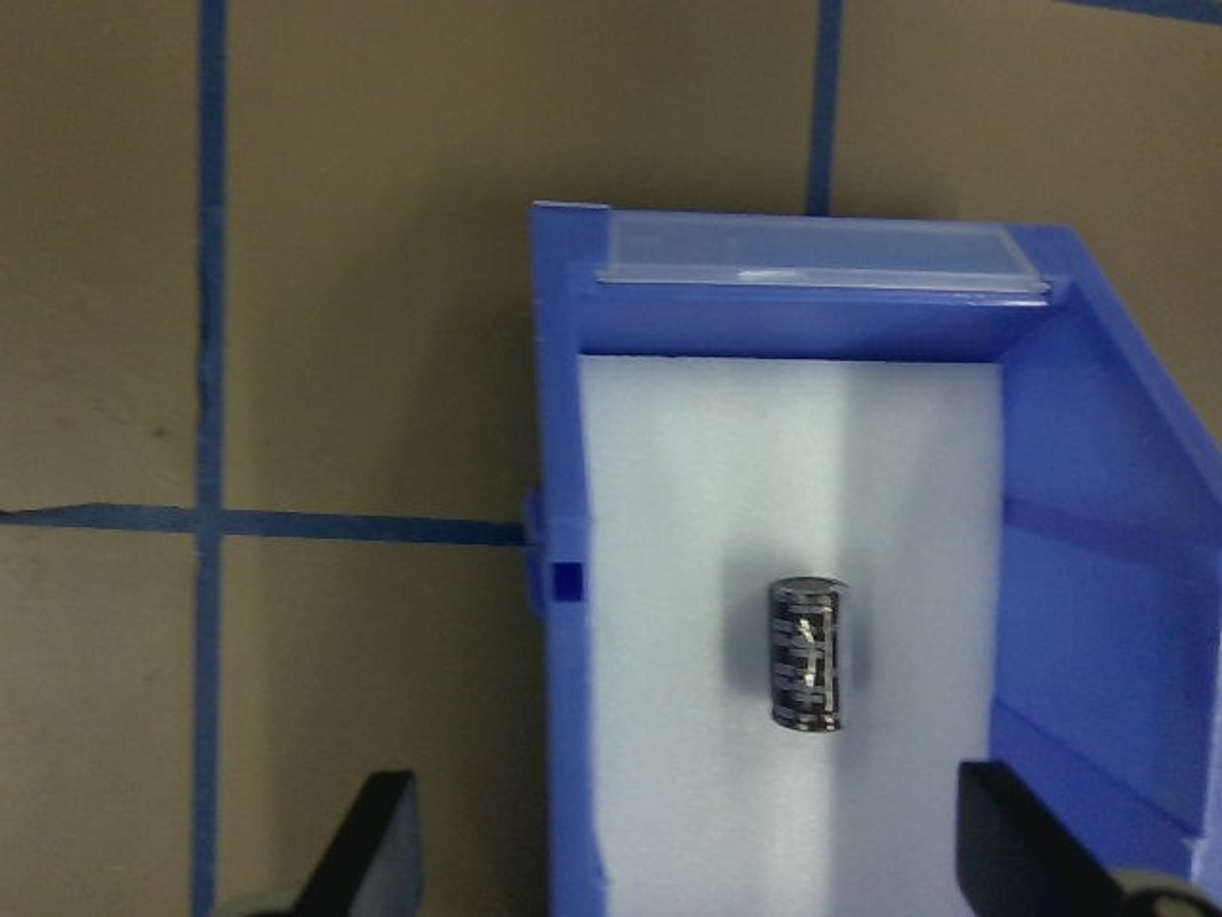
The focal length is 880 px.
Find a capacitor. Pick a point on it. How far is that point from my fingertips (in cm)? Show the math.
Where the fingertips would meet: pixel (682, 784), depth ≈ 16.0 cm
Capacitor: pixel (808, 658), depth ≈ 32.6 cm
Ahead = object depth - fingertip depth = 32.6 - 16.0 = 16.6 cm
Right of the fingertips ≈ 5.8 cm
Down from the fingertips ≈ 1.6 cm
Distance = sqrt(ahead^2 + right^2 + down^2) = sqrt(16.6^2 + 5.8^2 + 1.6^2) = 17.7 cm
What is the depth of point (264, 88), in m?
0.330
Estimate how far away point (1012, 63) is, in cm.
36.4
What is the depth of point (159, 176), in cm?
32.8
